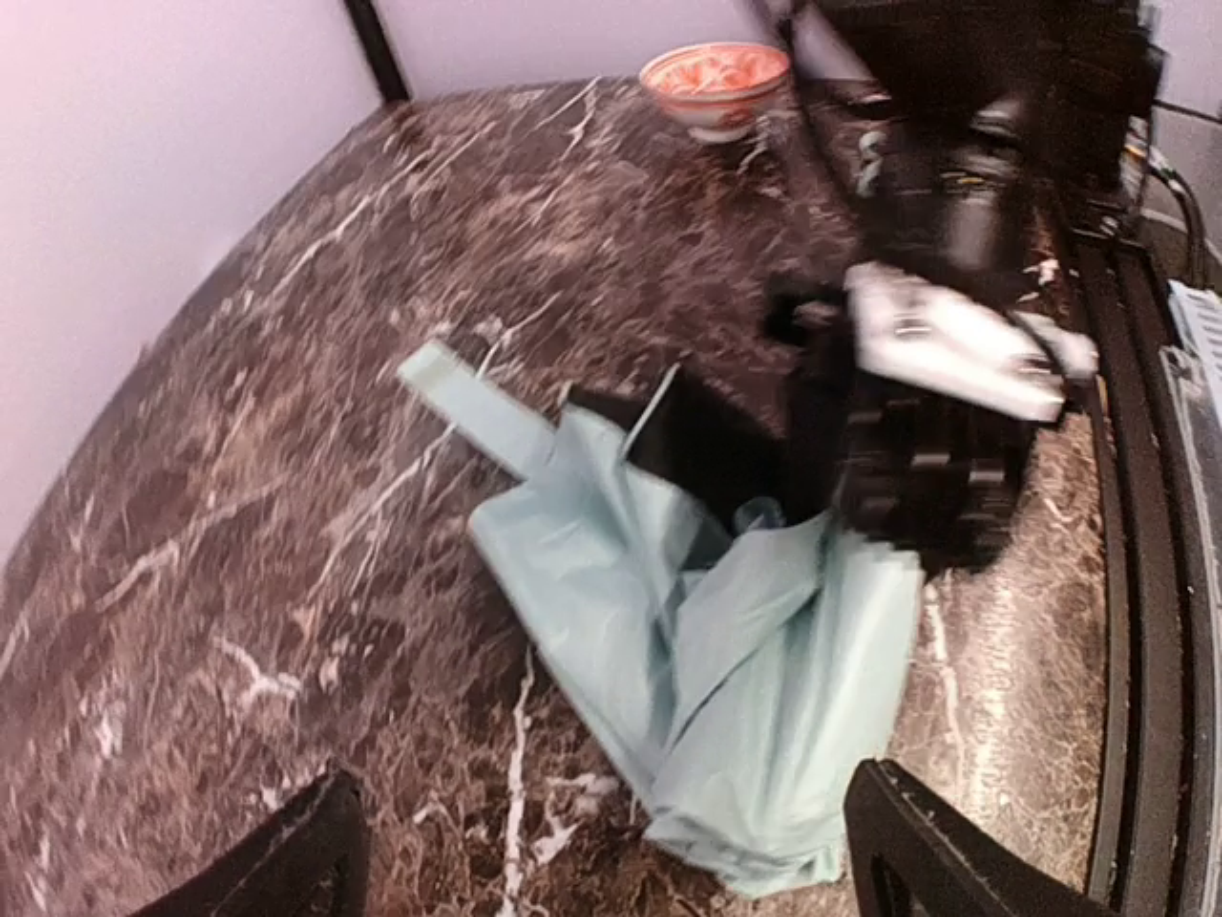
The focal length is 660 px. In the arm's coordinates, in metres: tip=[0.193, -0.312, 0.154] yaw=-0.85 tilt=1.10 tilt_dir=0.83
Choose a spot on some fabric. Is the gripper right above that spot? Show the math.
Fabric: pixel (732, 667)
Going straight down, the gripper lands at: (675, 844)
Error right in the picture ~ 0.019 m
Error up in the picture ~ 0.047 m
Picture right, in the arm's axes = (cos(yaw), sin(yaw)) = (cos(-0.85), sin(-0.85)) = (0.660, -0.751)
Picture up, in the arm's axes = (-sin(yaw), cos(yaw)) = (0.751, 0.660)
Move = error right * picture right + error up * picture up = 0.019 * (0.660, -0.751) + 0.047 * (0.751, 0.660) = (0.048, 0.017) m
Target = tip + move = (0.193, -0.312) + (0.048, 0.017) = (0.241, -0.295) m
Length of the move = sqrt(0.048**2 + 0.017**2) = 0.051 m
Lined up (within 0.02 m)? 0.051 >= 0.02, so no
